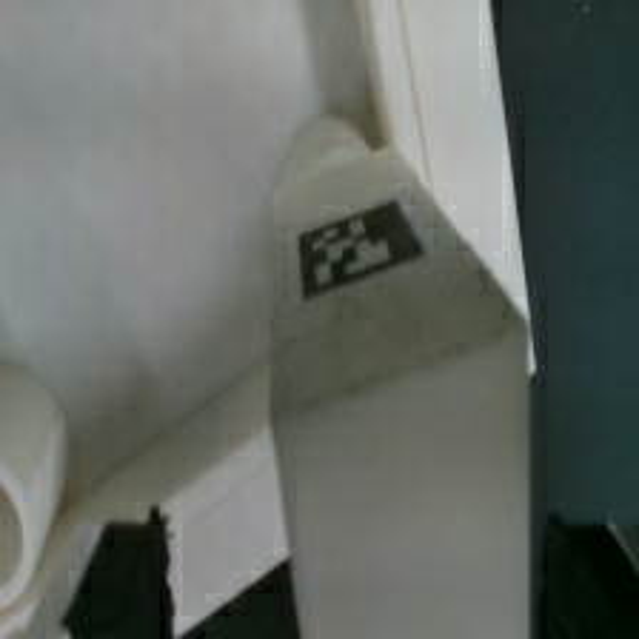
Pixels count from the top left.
camera-to-spot at pixel (415,480) distance: 5.7 cm
the spot at pixel (61,221) distance from viewpoint: 14.0 cm
camera range to the spot at pixel (429,218): 8.1 cm
distance between the spot at pixel (61,221) and the spot at pixel (429,218): 11.6 cm
sensor-to-spot at pixel (209,152) distance: 14.0 cm
viewer distance to the spot at pixel (226,252): 14.7 cm
